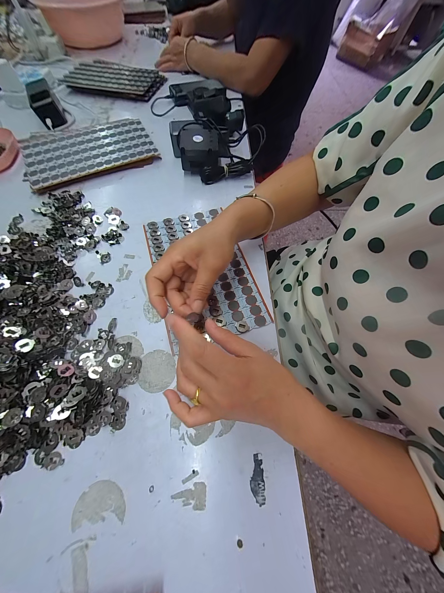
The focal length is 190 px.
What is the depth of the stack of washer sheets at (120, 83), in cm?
58.8
